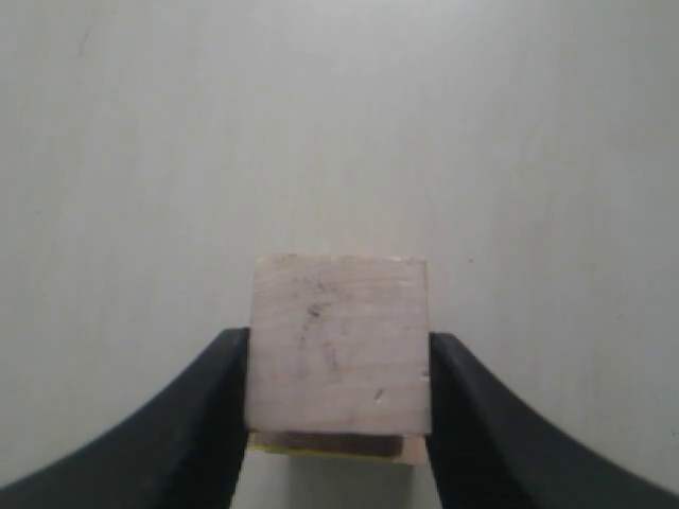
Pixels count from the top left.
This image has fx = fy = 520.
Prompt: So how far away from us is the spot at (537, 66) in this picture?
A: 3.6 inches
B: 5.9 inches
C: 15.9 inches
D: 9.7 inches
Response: C

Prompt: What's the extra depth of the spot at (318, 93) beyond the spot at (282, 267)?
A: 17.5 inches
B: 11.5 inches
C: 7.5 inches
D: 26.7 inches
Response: B

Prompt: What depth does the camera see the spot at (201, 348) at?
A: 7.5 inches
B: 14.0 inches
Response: B

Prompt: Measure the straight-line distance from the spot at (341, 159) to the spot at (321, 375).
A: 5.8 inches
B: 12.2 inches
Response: B

